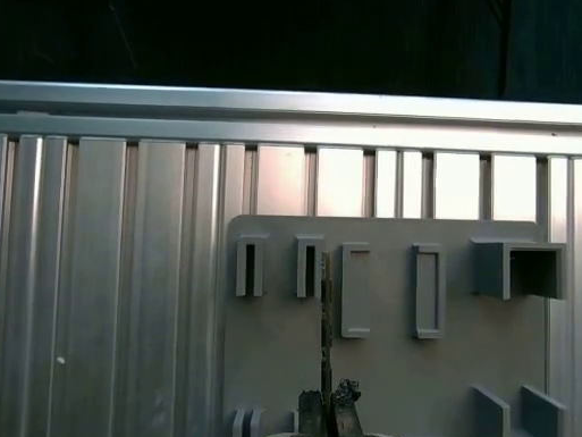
### Point x=548, y=173 closer than 70 cm to the lens? True or false?
true

### Where along the depth axis is point x=207, y=283, counting from the camera? (in cm) No need to be exact. Digits only.
29

### camera to point x=99, y=174 distance pls
(in cm) No need to be exact. Digits only.
30

### What's the camera's distance to point x=255, y=124? (in cm) No need to be exact. Digits only.
30

